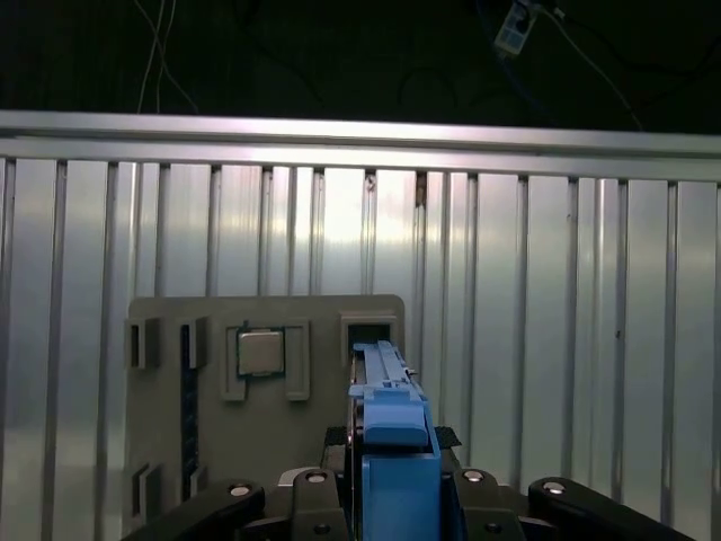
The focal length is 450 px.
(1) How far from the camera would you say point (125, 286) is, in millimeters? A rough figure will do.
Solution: ~344 millimetres
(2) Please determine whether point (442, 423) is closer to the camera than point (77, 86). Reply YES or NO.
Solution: YES
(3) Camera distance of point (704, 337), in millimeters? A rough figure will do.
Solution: ~352 millimetres
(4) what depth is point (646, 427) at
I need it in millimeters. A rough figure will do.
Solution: ~349 millimetres
